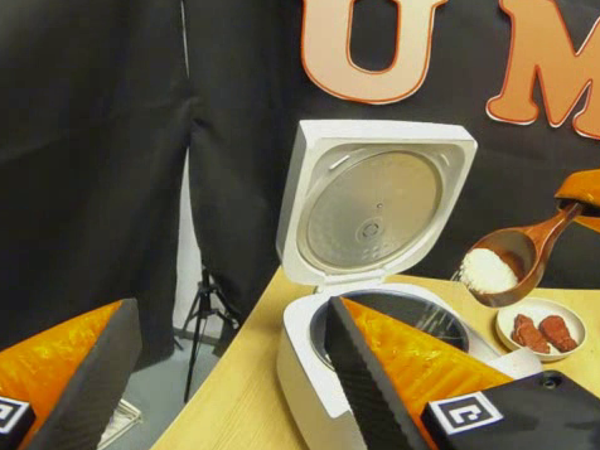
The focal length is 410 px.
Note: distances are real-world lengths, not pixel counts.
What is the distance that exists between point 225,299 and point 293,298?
532 millimetres

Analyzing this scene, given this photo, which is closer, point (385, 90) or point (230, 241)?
point (385, 90)

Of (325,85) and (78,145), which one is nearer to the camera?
(78,145)

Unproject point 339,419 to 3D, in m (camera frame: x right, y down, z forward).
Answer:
(0.048, 0.228, 0.369)

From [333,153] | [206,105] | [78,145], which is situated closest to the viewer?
[333,153]

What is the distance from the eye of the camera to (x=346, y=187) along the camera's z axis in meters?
0.45

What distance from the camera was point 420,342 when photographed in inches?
4.87

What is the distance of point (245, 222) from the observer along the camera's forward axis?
1.11 metres

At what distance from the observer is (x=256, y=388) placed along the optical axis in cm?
57.3

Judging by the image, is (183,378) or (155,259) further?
(183,378)

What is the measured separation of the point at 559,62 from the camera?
0.64 m

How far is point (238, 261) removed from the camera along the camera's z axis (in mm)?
1162

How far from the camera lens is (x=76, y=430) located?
0.08m

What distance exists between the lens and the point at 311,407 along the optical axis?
1.408 feet

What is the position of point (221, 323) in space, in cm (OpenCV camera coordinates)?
(-26.2, 40.2, 137.0)

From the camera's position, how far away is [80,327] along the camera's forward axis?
0.12 metres

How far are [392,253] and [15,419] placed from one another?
21.53 inches

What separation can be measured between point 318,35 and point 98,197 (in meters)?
0.62

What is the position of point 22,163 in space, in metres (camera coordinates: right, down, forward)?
(-0.418, -0.088, 0.498)

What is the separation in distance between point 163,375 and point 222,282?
531 millimetres

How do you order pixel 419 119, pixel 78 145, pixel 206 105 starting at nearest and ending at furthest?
pixel 78 145
pixel 419 119
pixel 206 105

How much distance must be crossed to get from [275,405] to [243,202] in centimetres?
66.5

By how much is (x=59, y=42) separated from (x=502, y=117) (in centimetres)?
85.6
